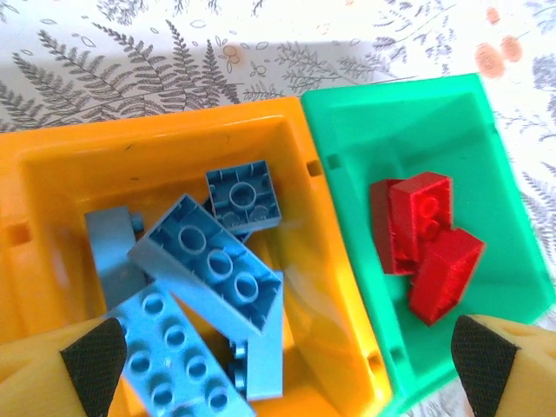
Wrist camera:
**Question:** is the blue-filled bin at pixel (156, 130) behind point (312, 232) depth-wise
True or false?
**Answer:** False

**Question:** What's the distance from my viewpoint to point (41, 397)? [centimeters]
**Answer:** The camera is 6.4 centimeters from point (41, 397).

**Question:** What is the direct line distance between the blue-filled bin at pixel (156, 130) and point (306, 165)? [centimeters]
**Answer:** The distance is about 6.3 centimeters.

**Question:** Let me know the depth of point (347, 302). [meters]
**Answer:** Looks like 0.146 meters.

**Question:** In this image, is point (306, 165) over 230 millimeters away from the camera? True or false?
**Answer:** False

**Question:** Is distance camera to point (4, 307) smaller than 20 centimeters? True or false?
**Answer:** True

